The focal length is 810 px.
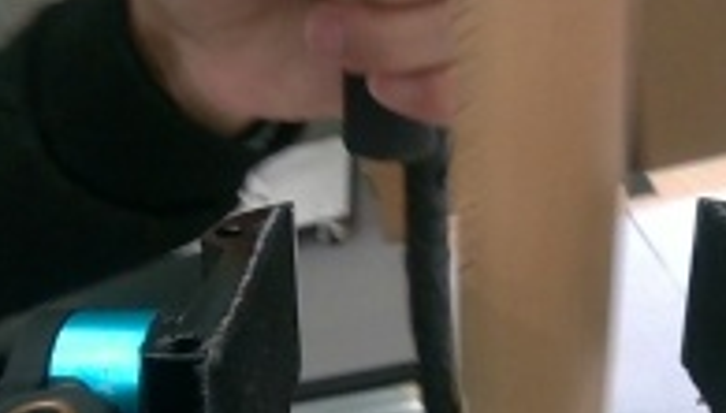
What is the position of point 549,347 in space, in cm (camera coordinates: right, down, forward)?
(2.8, 2.1, 11.7)

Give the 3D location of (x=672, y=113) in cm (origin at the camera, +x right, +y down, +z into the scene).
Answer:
(74.3, -22.3, 190.4)

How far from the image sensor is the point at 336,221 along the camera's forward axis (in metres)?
2.294

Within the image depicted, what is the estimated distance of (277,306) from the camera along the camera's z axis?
9.4 cm

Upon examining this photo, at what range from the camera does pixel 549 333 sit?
0.116 meters

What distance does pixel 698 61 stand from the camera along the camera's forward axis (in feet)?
6.091

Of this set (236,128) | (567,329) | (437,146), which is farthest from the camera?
(236,128)

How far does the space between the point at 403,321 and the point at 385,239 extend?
453mm

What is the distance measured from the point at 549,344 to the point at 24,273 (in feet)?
0.863

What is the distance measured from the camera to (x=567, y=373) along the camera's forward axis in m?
0.118

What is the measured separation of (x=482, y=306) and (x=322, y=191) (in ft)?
7.815

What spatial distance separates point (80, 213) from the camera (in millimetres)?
305

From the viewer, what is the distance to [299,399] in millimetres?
1584

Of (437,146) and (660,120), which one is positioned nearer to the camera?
(437,146)

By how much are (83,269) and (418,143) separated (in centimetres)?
16.2

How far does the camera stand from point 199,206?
0.305 metres

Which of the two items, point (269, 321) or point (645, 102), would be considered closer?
point (269, 321)

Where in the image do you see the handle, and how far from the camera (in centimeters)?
(537, 161), 9.0 centimeters
